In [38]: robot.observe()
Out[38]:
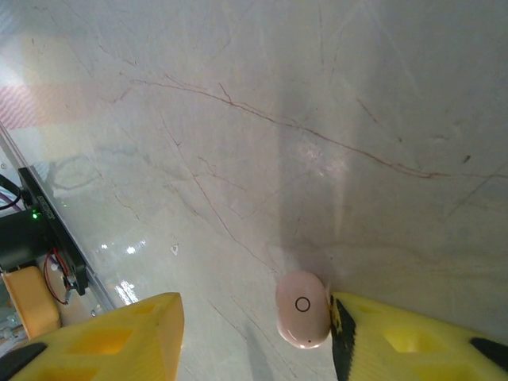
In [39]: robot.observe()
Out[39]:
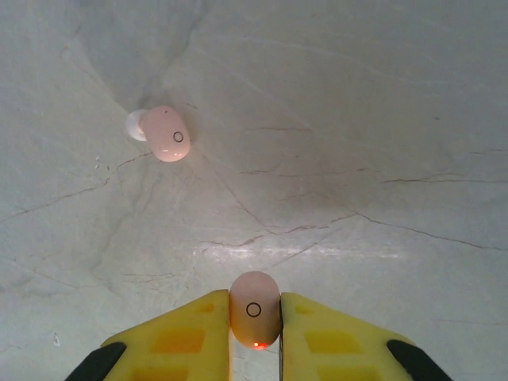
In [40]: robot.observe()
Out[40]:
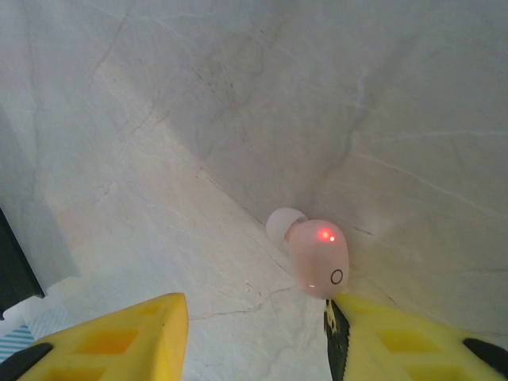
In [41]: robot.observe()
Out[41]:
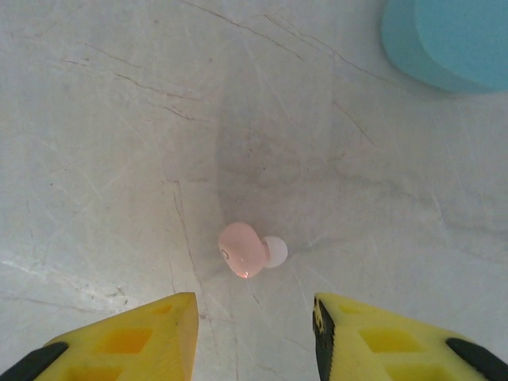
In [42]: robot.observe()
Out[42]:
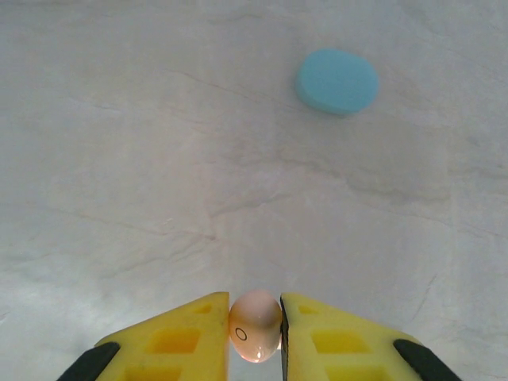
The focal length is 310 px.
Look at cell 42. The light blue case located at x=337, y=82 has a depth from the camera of 8.8 inches.
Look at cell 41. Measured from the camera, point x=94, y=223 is 4.5 inches away.
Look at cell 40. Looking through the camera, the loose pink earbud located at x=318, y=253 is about 3.3 inches away.
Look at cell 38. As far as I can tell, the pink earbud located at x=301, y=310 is 3.4 inches from the camera.
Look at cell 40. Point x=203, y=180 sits 4.6 inches from the camera.
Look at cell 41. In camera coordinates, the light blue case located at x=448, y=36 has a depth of 3.9 inches.
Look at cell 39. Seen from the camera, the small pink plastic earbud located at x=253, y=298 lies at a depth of 3.3 inches.
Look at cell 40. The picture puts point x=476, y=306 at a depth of 2.9 inches.
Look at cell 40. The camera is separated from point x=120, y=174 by 6.0 inches.
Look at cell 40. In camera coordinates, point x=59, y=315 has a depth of 13.9 inches.
